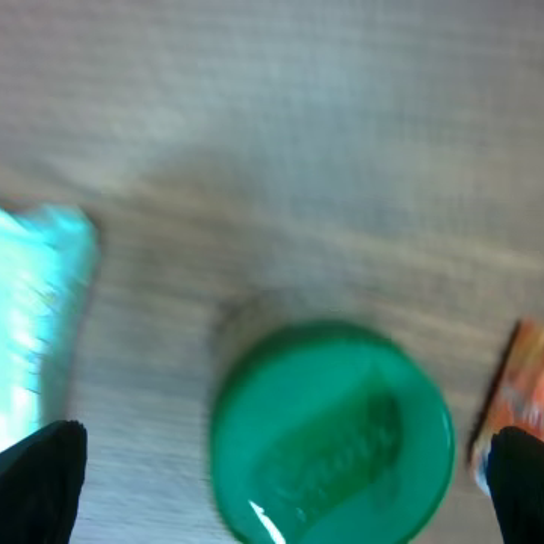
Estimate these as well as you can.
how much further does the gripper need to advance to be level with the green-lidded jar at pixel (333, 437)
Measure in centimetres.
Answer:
2.5 centimetres in the pointing direction.
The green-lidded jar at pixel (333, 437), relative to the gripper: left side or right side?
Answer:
Right, I think.
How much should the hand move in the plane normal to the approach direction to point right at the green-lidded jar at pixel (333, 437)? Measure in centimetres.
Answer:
You'd move 1.1 centimetres to the right and 2.0 centimetres down.
